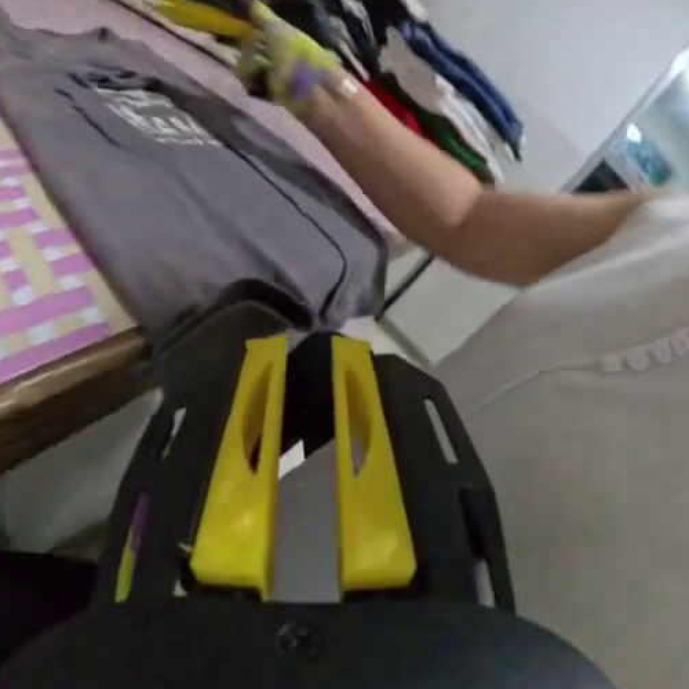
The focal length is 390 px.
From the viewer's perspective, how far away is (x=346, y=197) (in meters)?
0.61

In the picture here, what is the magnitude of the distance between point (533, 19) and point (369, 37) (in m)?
1.39

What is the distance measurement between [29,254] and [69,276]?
0.04 metres

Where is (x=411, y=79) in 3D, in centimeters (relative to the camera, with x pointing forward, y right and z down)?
(91.6, 19.1, -72.5)

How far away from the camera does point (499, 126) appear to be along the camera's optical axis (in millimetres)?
1036

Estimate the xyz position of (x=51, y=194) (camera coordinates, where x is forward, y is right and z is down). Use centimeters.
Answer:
(25.6, -24.5, -12.7)

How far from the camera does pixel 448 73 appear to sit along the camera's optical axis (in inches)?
33.70

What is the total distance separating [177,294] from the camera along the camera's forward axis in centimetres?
27.7

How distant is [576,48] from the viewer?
1.63 metres

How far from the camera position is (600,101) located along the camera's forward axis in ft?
5.61

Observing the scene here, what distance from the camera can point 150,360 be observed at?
0.25 metres

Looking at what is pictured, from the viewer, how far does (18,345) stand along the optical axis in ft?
0.57

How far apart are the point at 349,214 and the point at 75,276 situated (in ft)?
1.38

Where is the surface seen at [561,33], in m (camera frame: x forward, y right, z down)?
(1.623, 1.292, -1.791)

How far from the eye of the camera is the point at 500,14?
171.4 cm
